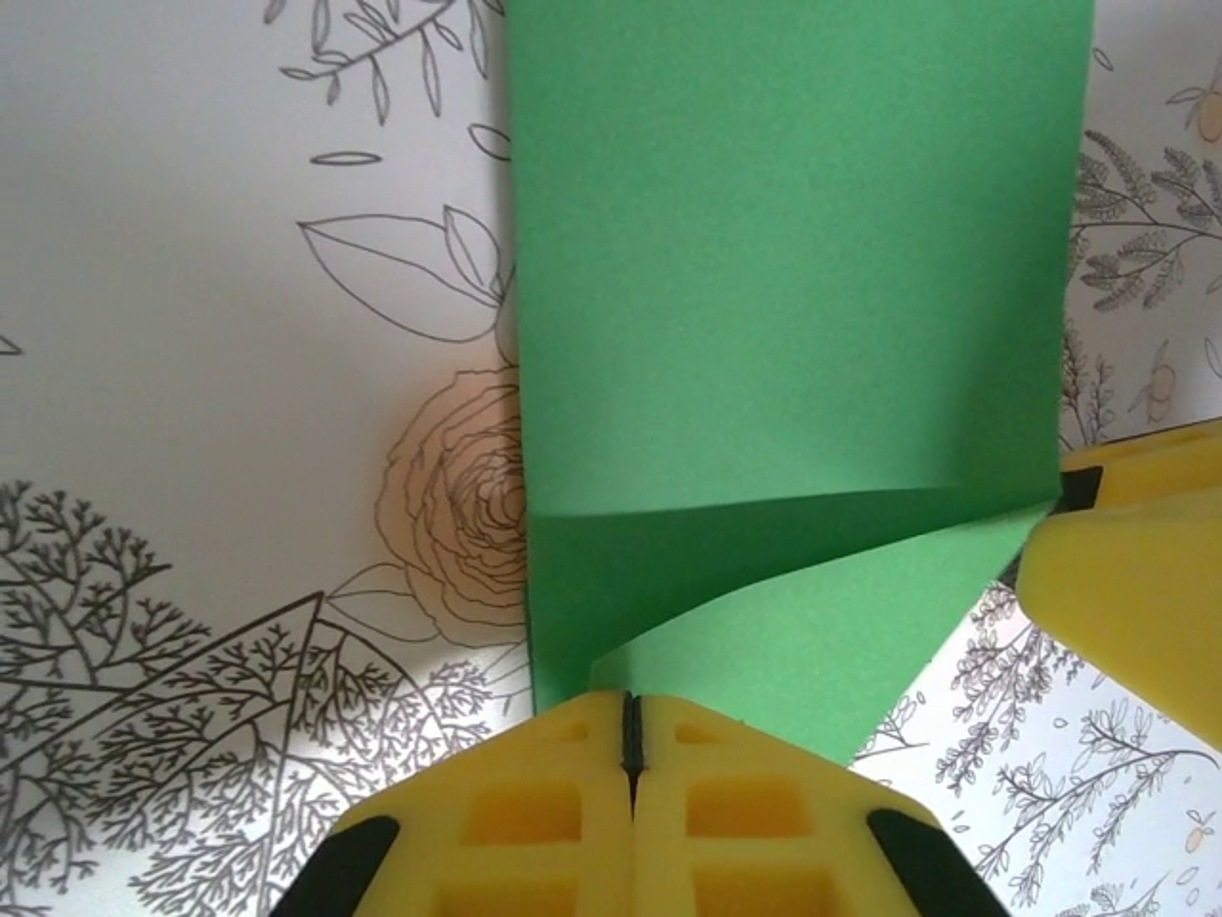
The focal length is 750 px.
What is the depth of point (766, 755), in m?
0.073
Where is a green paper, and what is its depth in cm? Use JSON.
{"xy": [783, 654], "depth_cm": 12.6}
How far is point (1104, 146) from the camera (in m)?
0.151
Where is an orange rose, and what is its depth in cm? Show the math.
Position in the image: (451, 505)
Edges: (450, 384), (450, 640)
Span in the image = 640 - 384 = 256 px
True span ≈ 3.6 cm
Distance = focal length · true span / span in the image = 750 · 3.6 / 256 = 10.5 cm
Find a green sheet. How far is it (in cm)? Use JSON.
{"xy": [795, 205], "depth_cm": 11.3}
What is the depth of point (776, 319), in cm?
11.5
